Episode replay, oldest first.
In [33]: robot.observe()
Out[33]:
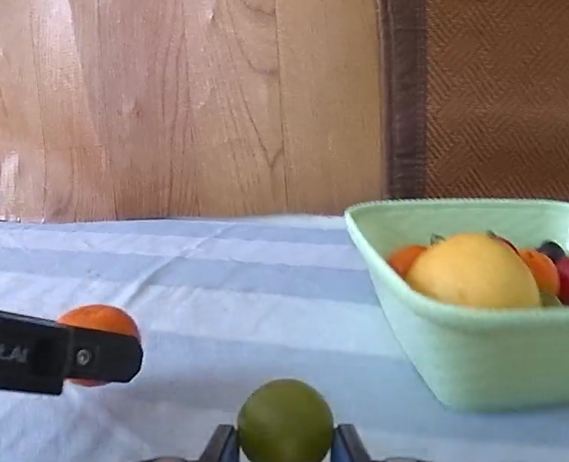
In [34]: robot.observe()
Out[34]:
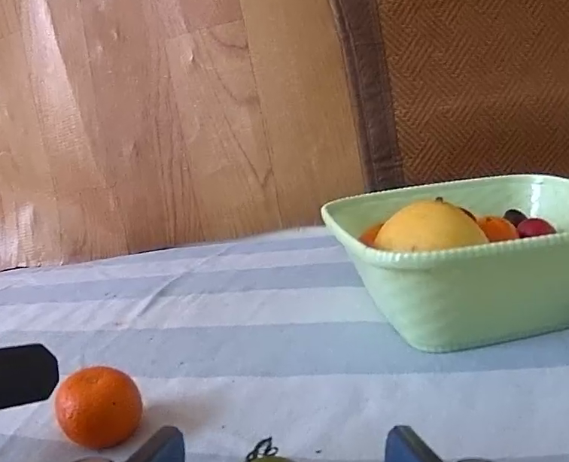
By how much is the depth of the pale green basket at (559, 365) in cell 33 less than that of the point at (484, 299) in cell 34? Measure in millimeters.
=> 39 mm
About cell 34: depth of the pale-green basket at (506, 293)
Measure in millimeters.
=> 237 mm
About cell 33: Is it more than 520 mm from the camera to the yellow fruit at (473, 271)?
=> no
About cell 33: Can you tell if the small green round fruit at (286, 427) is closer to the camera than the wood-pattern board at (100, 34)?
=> yes
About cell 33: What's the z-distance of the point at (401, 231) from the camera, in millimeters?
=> 342 mm
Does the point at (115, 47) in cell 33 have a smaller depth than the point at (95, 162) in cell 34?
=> yes
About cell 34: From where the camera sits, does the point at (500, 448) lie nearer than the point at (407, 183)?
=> yes
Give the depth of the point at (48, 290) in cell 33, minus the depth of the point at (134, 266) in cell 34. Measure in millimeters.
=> -175 mm
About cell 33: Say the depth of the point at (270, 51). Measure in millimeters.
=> 492 mm
